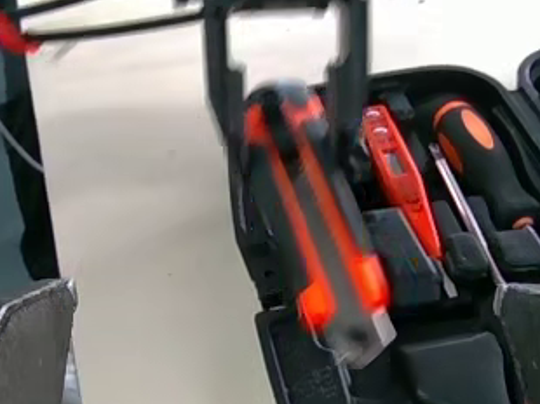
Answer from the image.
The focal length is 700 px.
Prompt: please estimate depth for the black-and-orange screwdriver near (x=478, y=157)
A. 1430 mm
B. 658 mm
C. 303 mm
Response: C

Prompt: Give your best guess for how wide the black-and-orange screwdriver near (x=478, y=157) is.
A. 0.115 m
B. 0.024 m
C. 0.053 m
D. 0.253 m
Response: B

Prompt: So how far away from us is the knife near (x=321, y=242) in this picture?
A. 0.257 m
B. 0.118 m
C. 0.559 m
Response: A

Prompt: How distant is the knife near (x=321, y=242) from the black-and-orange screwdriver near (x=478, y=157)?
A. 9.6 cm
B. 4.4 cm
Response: A

